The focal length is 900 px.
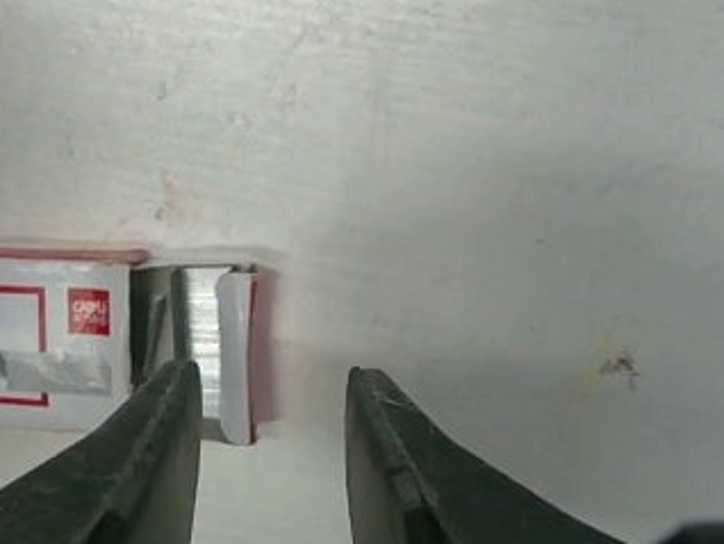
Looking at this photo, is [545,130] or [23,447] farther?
[23,447]

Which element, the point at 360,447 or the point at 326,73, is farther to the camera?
the point at 326,73

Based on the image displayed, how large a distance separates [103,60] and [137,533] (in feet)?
0.427

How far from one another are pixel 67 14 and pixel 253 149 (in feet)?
0.163

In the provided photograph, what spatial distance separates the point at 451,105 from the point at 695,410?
0.262 feet

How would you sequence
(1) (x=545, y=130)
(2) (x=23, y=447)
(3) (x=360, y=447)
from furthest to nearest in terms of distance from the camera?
(2) (x=23, y=447), (1) (x=545, y=130), (3) (x=360, y=447)

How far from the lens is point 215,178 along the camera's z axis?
0.625ft

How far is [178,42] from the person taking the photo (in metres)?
0.186

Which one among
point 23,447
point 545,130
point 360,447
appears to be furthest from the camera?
point 23,447

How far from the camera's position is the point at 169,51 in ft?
0.613

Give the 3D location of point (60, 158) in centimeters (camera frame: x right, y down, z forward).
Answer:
(-6.7, -2.5, 19.3)

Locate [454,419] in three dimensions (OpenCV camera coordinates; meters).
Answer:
(0.019, 0.032, 0.195)

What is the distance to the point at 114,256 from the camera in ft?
0.629

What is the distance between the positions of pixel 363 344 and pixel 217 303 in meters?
0.033

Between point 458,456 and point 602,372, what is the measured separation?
0.310ft

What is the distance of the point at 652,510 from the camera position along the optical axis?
194 mm

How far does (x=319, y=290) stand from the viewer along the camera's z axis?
19.3 cm

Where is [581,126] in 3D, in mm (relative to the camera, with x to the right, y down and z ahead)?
(43, -29, 182)

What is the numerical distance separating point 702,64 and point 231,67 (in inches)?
3.67

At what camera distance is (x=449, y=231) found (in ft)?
0.616

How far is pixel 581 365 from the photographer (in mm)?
190

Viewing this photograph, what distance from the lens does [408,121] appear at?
0.185 metres

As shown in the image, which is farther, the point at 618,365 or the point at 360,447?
the point at 618,365
